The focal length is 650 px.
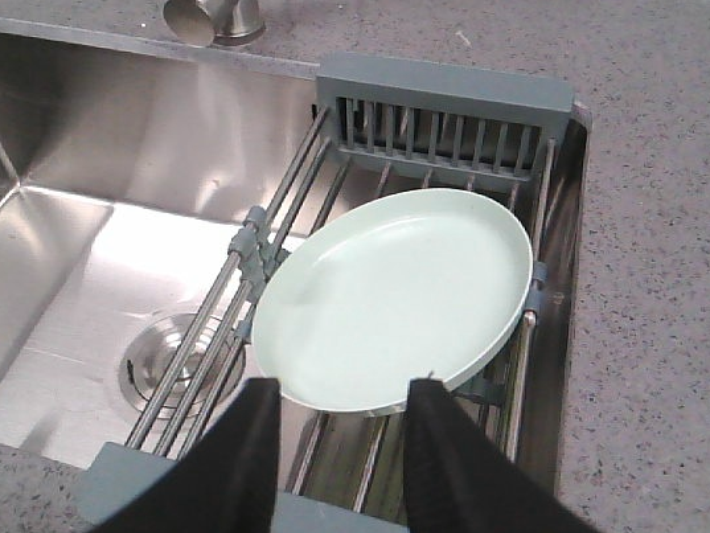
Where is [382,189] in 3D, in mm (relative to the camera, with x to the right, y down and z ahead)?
(21, -60, 513)

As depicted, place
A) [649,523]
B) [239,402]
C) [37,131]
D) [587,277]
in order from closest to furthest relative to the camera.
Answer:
1. [239,402]
2. [649,523]
3. [587,277]
4. [37,131]

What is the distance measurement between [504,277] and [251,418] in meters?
0.294

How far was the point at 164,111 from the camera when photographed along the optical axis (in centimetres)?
56.8

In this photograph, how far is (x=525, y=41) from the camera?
20.44 inches

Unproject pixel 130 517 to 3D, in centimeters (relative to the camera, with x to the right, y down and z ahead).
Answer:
(-2.5, 2.8, 7.3)

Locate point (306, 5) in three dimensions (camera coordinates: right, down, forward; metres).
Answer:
(-0.043, -0.226, 0.567)

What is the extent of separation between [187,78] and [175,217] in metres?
0.175

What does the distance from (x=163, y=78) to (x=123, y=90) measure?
4.6cm

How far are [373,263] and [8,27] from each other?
394mm

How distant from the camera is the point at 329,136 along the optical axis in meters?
0.519

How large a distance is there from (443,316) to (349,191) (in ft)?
0.595

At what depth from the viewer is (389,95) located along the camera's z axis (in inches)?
19.01

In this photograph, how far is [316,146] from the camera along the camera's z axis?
0.519 meters

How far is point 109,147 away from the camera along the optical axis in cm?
62.2

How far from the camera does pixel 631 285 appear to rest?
0.352m

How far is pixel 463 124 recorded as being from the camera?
0.487m

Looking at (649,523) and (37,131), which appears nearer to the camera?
(649,523)

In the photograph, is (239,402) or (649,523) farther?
(649,523)

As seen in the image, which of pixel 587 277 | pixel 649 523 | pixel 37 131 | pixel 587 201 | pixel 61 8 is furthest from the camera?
pixel 37 131

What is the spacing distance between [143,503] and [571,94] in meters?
0.452

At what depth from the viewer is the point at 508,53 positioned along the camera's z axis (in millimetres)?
508

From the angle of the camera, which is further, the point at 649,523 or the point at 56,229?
the point at 56,229
